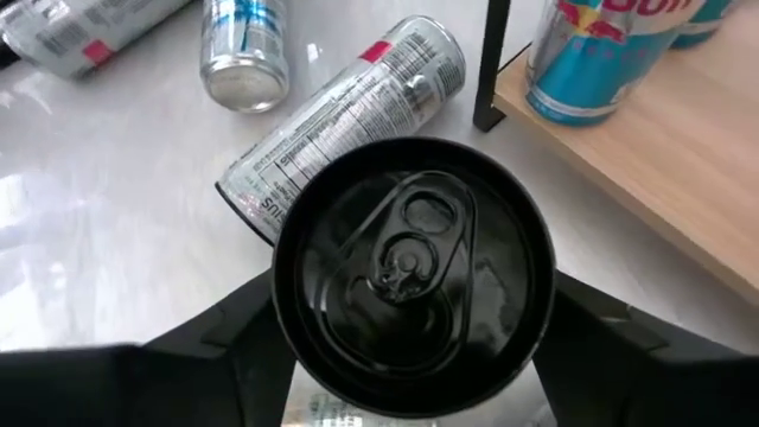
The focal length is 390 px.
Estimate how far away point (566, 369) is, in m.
0.079
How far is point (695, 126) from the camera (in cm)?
19.0
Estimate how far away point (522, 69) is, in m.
0.212
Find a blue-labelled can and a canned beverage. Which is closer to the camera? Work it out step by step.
Blue-labelled can: pixel (702, 25), depth ≈ 18.6 cm
Canned beverage: pixel (388, 93), depth ≈ 21.1 cm
Depths: 18.6 < 21.1
Answer: blue-labelled can
